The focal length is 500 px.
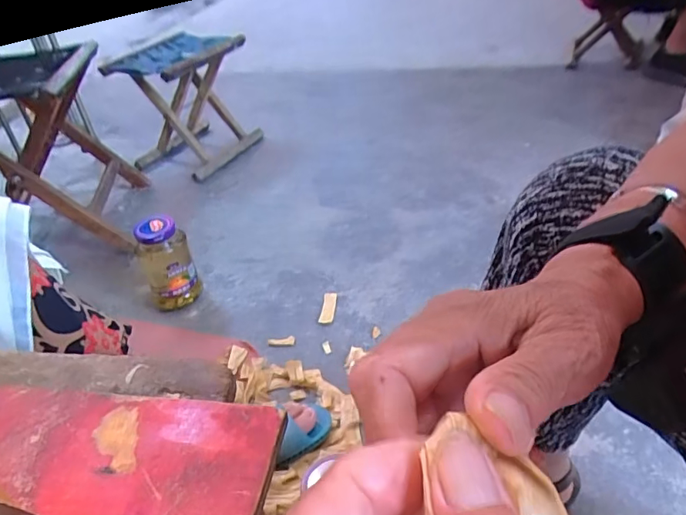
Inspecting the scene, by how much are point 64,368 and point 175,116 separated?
120.0cm

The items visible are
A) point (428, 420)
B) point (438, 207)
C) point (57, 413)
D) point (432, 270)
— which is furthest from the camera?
point (438, 207)

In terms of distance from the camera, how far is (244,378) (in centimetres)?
82.3

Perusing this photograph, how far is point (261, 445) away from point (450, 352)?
4.45 inches

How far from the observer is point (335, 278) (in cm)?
102.2

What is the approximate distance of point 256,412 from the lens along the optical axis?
0.801 ft

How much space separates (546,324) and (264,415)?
0.139 meters

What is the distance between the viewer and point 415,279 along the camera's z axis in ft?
3.306

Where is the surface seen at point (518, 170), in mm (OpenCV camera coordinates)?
(480, -237, 1377)

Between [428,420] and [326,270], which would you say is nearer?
[428,420]

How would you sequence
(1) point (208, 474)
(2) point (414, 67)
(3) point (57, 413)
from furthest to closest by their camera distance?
(2) point (414, 67) > (3) point (57, 413) > (1) point (208, 474)

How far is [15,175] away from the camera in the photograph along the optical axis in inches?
39.76

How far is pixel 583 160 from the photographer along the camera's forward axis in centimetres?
34.7

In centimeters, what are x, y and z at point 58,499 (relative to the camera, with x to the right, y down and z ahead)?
(-12.3, 10.4, 21.7)

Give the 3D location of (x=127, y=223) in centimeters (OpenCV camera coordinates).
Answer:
(-53.3, -8.5, 124.4)

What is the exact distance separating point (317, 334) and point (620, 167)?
25.27 inches

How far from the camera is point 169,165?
1475mm

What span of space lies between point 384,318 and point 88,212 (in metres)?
0.677

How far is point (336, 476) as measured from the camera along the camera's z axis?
113 mm

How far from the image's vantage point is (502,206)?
3.985ft

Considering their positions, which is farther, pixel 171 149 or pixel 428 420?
pixel 171 149

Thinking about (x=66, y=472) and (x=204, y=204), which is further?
(x=204, y=204)

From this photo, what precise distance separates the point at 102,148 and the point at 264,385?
838mm
